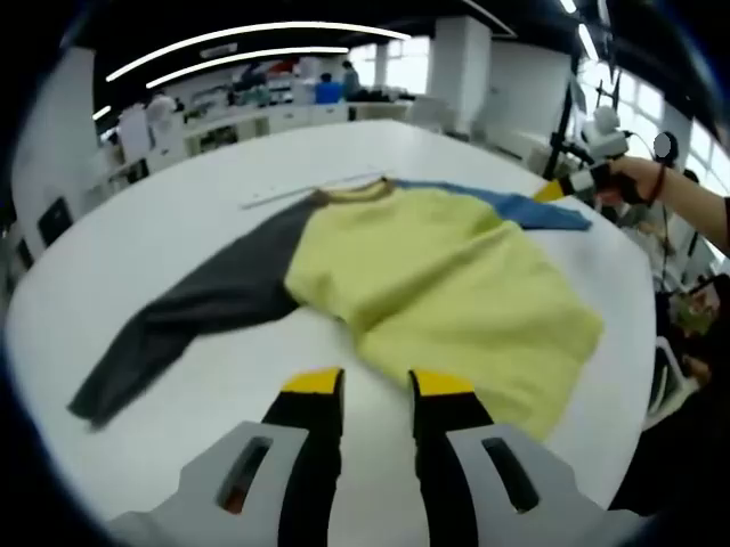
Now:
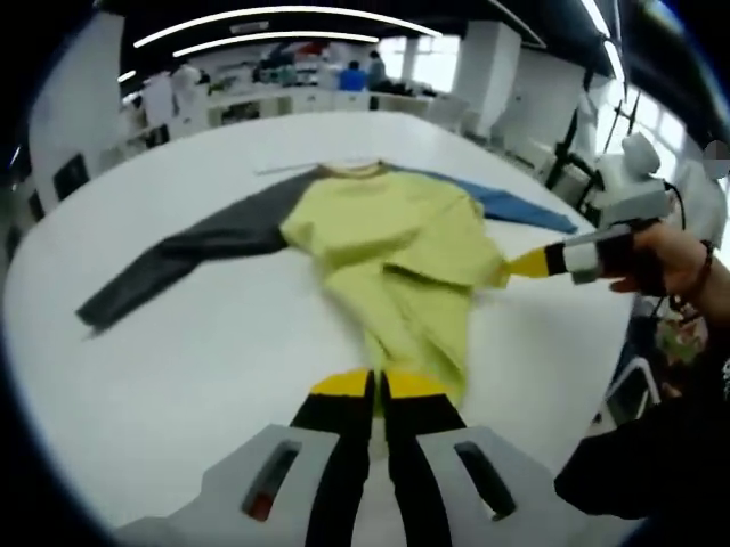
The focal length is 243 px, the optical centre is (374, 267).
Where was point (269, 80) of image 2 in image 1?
[244, 102]
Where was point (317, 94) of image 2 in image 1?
[294, 110]
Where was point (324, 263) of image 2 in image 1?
[351, 324]
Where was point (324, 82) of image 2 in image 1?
[299, 98]
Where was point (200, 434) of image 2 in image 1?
out of view
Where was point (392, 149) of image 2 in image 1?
[390, 161]
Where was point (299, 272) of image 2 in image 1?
[320, 342]
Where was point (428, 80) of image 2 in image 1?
[402, 84]
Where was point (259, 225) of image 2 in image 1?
[257, 279]
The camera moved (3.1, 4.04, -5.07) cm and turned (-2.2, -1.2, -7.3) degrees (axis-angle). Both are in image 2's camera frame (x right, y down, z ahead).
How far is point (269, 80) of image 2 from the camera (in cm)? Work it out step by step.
Same point in image 1: (244, 102)
Lens distortion: too large to triangulate
Depth by eye ≈ 384.1 cm
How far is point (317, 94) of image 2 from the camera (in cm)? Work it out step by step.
Same point in image 1: (294, 110)
Lens distortion: too large to triangulate
Depth by eye ≈ 176.7 cm
